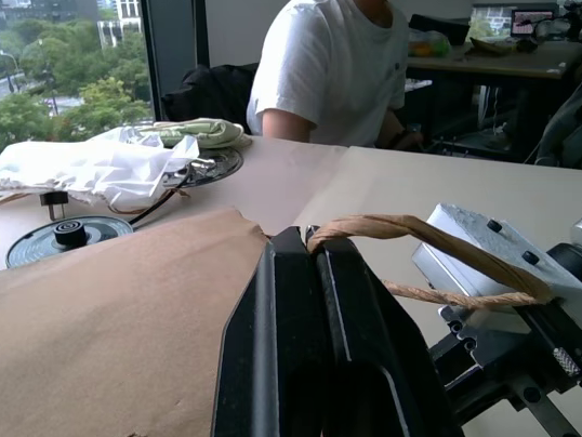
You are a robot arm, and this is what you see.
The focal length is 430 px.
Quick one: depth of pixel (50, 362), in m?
approx. 0.152 m
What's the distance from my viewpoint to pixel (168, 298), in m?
approx. 0.172 m
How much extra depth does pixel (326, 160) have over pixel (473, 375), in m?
approx. 0.517 m
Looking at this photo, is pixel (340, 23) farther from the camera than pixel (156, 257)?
yep
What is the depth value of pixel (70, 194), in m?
approx. 0.491 m
